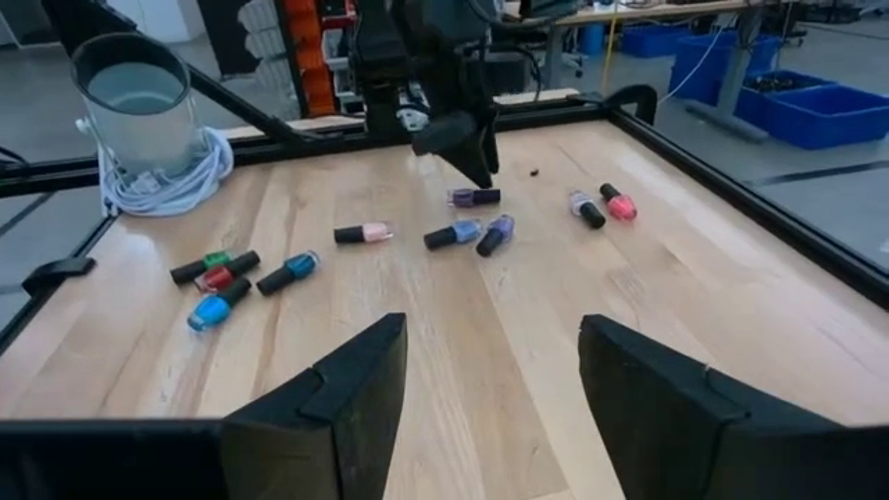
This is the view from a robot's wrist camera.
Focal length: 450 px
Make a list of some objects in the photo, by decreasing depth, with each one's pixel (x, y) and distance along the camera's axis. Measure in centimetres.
1. blue plastic bin: [641, 42], 361.1 cm
2. blue plastic bin: [592, 36], 359.0 cm
3. blue plastic bin: [691, 50], 298.6 cm
4. blue plastic bin: [752, 106], 271.6 cm
5. blue plastic bin: [829, 115], 238.5 cm
6. white cable: [156, 193], 54.9 cm
7. metal bucket: [135, 90], 52.2 cm
8. red nail polish bottle: [622, 207], 48.4 cm
9. red nail polish bottle: [218, 278], 42.2 cm

